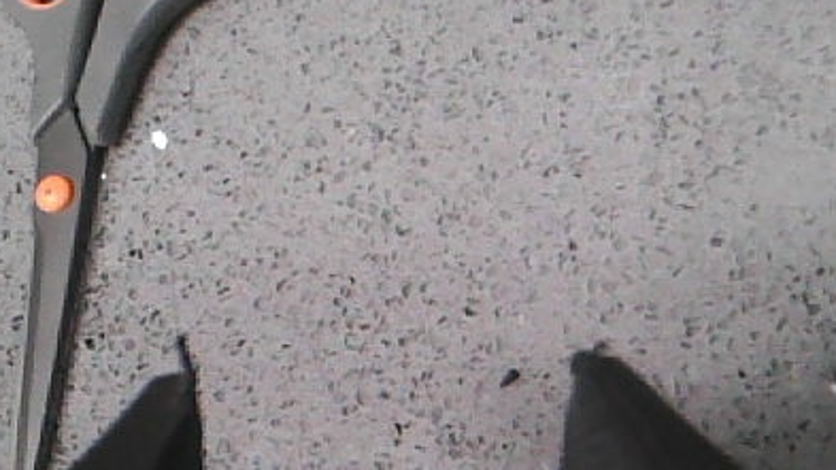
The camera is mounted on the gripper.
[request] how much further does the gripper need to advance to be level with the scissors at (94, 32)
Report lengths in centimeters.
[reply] 18.3 cm or so.
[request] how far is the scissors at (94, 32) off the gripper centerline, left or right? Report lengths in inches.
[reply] Just about 3.1 in to the left.
